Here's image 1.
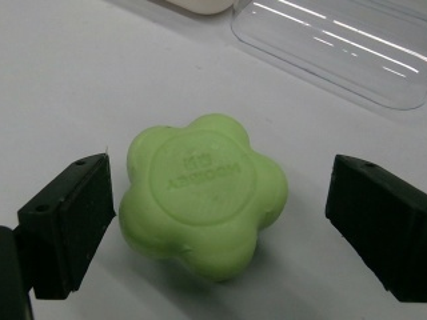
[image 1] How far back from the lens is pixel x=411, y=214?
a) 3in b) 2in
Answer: a
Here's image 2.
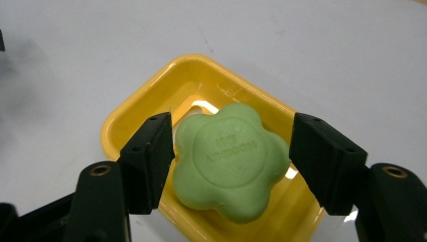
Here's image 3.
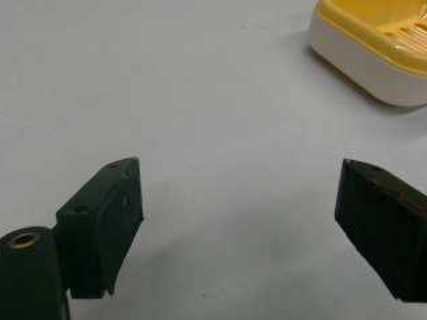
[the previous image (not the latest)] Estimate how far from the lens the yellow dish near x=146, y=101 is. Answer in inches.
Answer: 6in
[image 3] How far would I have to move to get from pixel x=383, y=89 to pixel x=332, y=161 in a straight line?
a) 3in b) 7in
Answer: a
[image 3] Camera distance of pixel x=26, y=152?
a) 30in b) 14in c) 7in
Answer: c
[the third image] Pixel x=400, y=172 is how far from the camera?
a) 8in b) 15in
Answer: a
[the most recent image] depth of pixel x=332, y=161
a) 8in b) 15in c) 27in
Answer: a
